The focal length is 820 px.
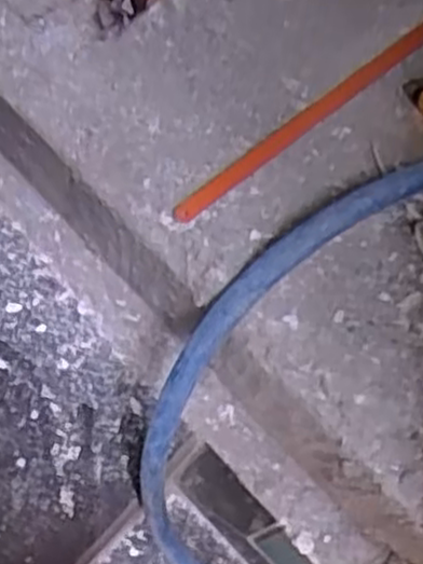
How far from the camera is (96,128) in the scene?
22.03 inches

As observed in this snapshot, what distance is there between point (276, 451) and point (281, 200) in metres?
0.196

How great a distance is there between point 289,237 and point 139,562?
0.420m

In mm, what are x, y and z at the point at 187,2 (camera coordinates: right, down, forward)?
(-18, -196, 581)

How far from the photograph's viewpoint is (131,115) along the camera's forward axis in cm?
56.3

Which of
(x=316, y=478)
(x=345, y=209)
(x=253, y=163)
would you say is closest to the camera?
(x=345, y=209)

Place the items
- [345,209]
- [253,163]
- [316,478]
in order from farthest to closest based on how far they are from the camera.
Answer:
[316,478] → [253,163] → [345,209]

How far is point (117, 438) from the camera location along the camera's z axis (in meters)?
0.621

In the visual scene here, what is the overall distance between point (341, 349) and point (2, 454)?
10.57 inches

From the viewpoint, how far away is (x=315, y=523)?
2.022 feet

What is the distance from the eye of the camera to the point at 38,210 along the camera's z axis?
672 millimetres

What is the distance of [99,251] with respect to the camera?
0.648 meters

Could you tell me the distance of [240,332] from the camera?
1.723 feet

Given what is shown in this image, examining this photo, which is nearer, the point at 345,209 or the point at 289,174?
the point at 345,209

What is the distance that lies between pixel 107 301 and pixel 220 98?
18.6cm

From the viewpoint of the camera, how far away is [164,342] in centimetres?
64.5

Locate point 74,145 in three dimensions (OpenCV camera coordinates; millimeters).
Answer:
(-94, -94, 556)

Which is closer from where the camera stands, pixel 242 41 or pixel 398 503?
pixel 398 503

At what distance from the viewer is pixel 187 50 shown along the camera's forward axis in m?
0.575

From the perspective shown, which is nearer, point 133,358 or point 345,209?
point 345,209

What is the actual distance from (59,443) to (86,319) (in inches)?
3.95

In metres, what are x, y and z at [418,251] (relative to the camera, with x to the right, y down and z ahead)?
(0.129, -0.019, 0.538)

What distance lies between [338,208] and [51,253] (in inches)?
10.22
